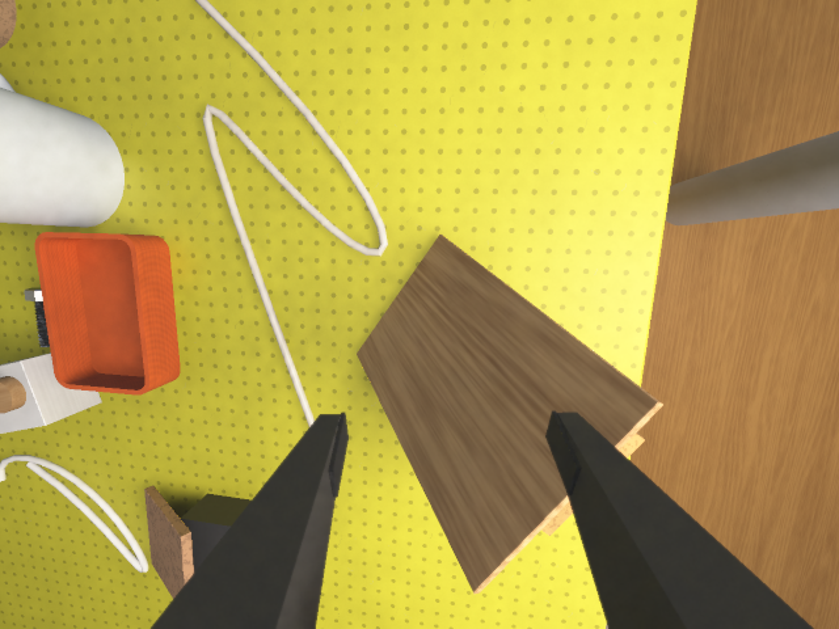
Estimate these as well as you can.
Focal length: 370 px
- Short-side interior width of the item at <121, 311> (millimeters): 71mm
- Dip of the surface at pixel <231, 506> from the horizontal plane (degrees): 90 deg
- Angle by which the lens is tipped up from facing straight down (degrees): 13 deg
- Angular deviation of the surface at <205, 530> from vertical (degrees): 89 deg
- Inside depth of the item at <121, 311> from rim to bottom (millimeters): 24mm
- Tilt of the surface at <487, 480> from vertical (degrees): 41 deg
